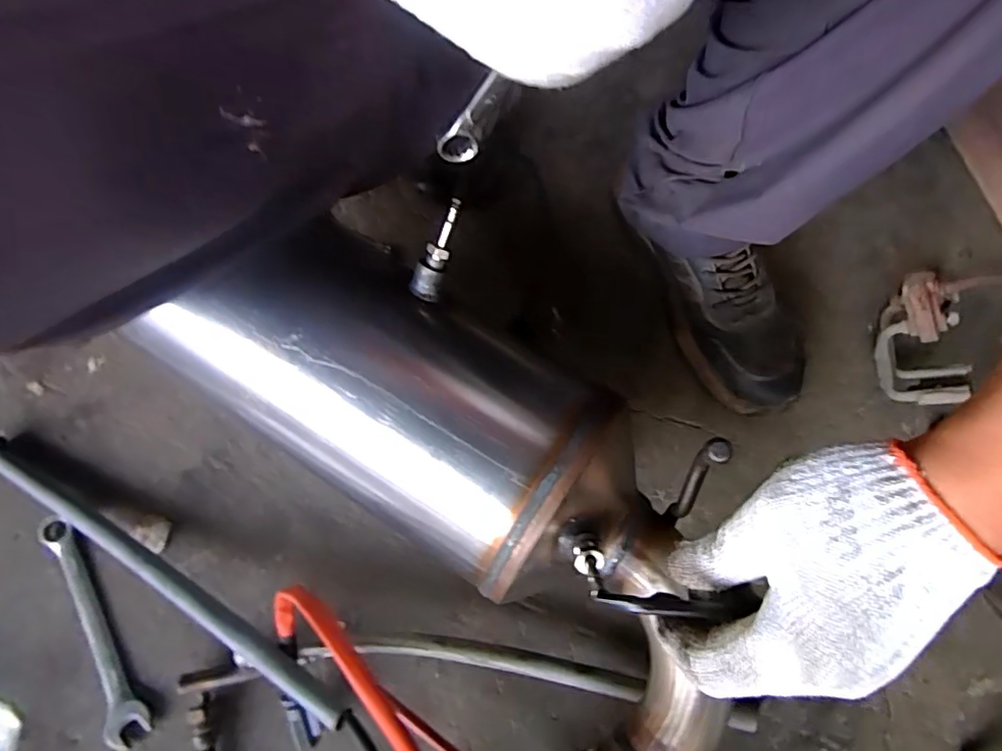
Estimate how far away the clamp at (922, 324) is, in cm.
52.8
